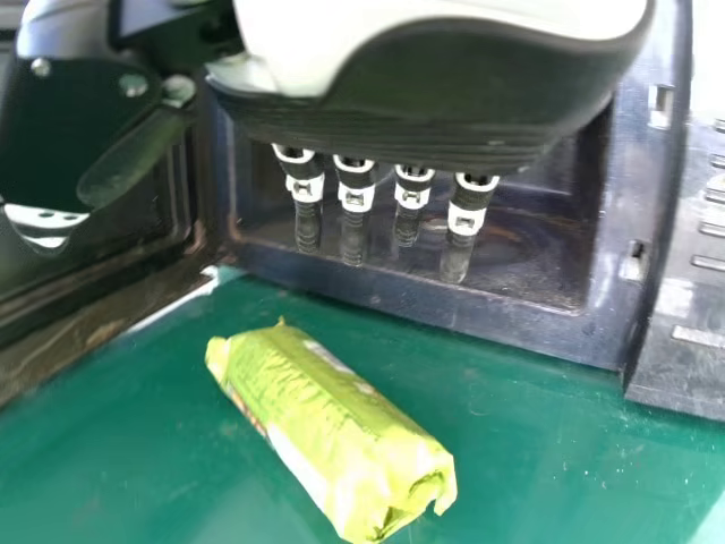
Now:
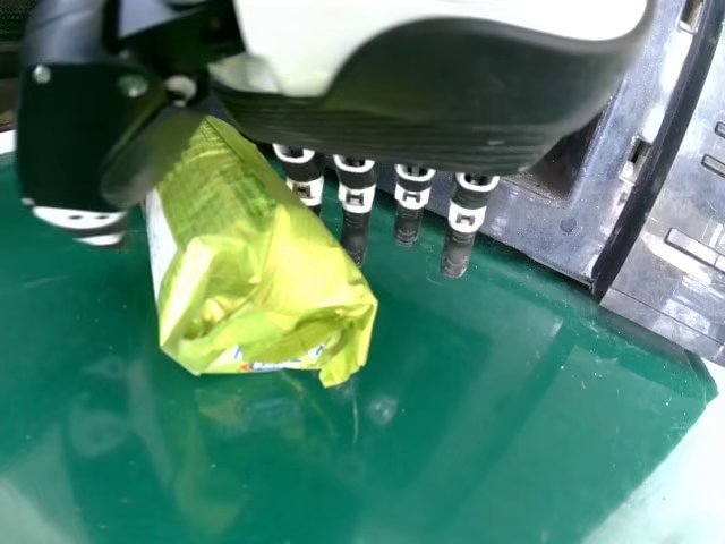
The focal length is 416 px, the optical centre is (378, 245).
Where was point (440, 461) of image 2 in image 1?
out of view
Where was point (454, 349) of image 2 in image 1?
[490, 482]
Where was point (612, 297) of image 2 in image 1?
[634, 391]
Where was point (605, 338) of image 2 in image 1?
[634, 425]
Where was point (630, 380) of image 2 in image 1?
[650, 466]
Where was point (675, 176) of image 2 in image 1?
[671, 281]
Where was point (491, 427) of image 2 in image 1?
out of view
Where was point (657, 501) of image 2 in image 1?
out of view
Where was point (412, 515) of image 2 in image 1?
out of view
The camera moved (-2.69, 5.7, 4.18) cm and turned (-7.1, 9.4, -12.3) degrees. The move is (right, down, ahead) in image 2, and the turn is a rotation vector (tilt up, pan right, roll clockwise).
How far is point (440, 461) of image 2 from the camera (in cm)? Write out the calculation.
Match in image 1: out of view, so can't triangulate
Depth ≈ 9.9 cm
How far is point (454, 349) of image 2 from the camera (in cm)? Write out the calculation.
Match in image 1: (490, 482)
Lens distortion: too large to triangulate
Depth ≈ 14.8 cm
